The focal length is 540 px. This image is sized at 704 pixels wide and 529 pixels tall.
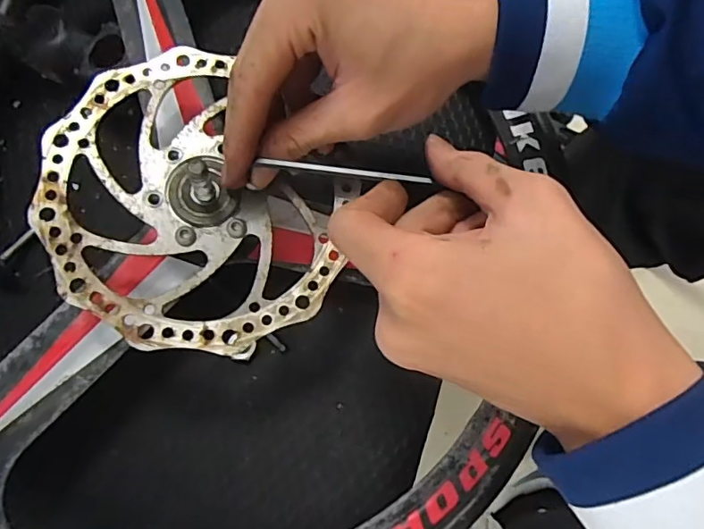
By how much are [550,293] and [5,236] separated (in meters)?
0.327

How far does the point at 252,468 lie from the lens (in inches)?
11.49

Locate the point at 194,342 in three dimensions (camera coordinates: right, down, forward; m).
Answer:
(-0.072, 0.036, 0.245)

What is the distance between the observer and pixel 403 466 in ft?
0.978

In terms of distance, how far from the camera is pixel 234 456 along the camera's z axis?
0.294m

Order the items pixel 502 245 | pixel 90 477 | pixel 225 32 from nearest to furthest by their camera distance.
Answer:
1. pixel 502 245
2. pixel 90 477
3. pixel 225 32

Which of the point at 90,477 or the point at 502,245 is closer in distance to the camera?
the point at 502,245

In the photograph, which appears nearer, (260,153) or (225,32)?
(260,153)

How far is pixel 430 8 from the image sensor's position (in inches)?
8.42

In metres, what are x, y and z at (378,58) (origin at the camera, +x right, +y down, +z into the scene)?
(0.010, -0.082, 0.214)

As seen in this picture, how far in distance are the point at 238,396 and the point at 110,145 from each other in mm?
184

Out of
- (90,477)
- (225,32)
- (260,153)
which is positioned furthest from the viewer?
(225,32)

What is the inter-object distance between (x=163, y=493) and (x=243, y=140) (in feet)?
0.636

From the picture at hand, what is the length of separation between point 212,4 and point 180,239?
0.205 meters

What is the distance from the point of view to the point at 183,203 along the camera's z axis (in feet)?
0.849

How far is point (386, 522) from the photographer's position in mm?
273

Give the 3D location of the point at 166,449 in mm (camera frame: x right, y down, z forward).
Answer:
(-102, 102, 298)

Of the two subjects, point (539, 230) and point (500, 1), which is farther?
point (500, 1)

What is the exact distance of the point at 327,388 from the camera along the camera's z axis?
1.001ft

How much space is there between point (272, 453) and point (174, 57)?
0.703 feet

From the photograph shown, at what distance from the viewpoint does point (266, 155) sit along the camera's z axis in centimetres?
24.1

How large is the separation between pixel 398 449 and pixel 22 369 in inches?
7.73

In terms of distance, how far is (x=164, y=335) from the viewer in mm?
244
